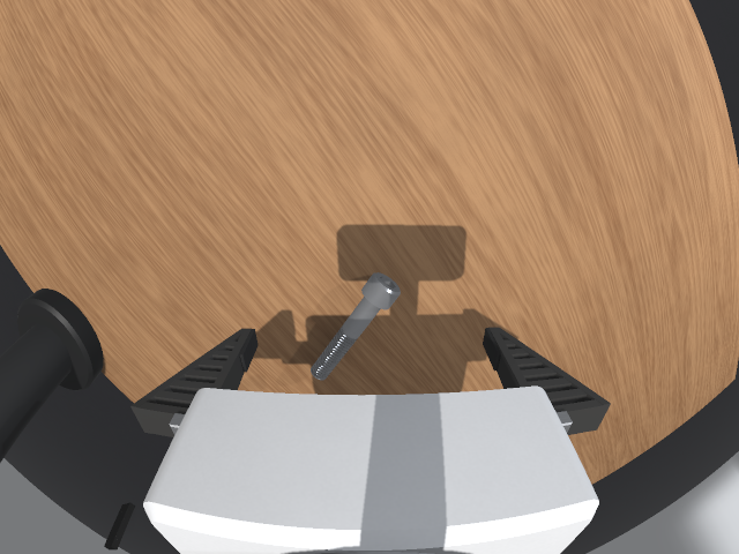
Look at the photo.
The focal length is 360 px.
Quick check: how far is the bolt at pixel (357,322) from the point at (201,114)?
approx. 14.2 cm
What distance is the bolt at pixel (357,322) from the camera at?
approx. 19.8 cm
Depth reading at the point at (201,114)?
approx. 16.2 cm
what depth is the point at (316,7) at
approx. 14.1 cm
Using depth, how far is the point at (618,39) from the point at (634,129)?
approx. 5.6 cm
Estimate the distance from the camera to the point at (618,39).
approx. 14.1 cm
How much distance separates the camera from the point at (187,49)?
approx. 14.6 cm
Please report the distance between the lens and the point at (634,129).
approx. 16.4 cm
